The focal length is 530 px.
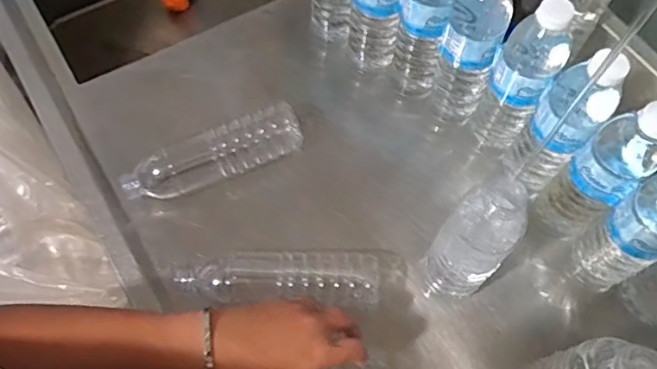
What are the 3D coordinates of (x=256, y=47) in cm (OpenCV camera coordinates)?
(-9.9, -18.8, 74.0)

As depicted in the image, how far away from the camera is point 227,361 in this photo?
374mm

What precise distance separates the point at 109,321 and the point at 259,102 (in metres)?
0.416

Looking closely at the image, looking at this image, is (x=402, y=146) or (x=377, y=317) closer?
(x=377, y=317)

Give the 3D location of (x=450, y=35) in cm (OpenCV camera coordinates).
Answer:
(12.8, -15.6, 56.6)

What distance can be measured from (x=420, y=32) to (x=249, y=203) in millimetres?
284

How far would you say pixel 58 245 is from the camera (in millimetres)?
758

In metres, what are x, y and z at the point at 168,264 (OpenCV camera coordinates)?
(-0.176, 0.089, 0.582)

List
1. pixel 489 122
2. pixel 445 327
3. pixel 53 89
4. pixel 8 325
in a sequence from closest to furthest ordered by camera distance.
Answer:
pixel 8 325, pixel 445 327, pixel 489 122, pixel 53 89

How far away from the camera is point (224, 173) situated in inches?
24.02

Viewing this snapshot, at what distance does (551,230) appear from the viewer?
61.4cm

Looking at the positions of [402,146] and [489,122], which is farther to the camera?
[402,146]

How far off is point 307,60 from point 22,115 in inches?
15.47

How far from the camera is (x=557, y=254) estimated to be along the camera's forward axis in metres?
0.613

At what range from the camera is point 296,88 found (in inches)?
29.75

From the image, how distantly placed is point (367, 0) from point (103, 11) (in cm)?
85.4

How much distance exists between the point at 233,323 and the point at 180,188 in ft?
0.880

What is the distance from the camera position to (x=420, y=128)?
723 mm

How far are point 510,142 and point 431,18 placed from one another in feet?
0.551

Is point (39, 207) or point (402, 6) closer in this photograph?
point (402, 6)

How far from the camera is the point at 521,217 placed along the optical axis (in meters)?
0.420

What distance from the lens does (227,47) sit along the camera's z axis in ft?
2.393

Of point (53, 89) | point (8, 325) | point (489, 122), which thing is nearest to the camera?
point (8, 325)
